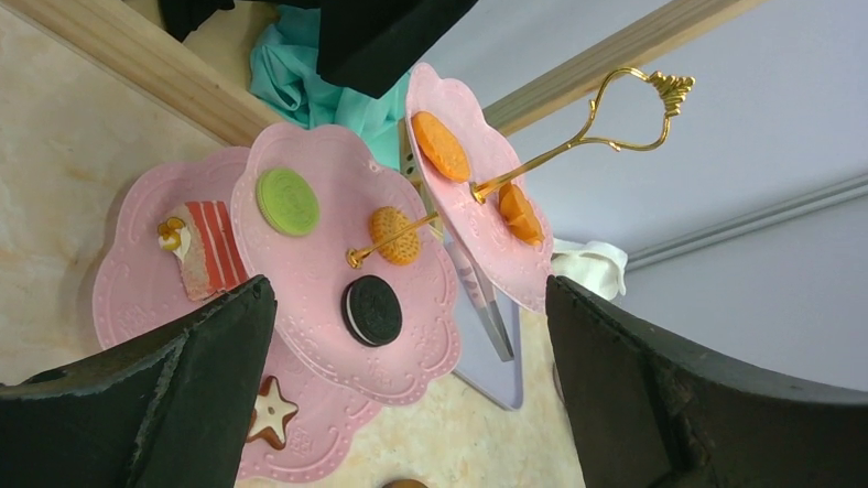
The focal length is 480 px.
Q: Pulling the green round at column 289, row 206 toward the side edge of the photo it's closest to: right or left?
A: left
Q: Which side of the green round at column 289, row 206, right or left in the camera view, faces away from the orange sweet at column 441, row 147?
A: left
Q: With a dark bar growing down from the image's top, would the green round at column 289, row 206 stay uncovered longer than the black round at column 370, row 300?
A: no
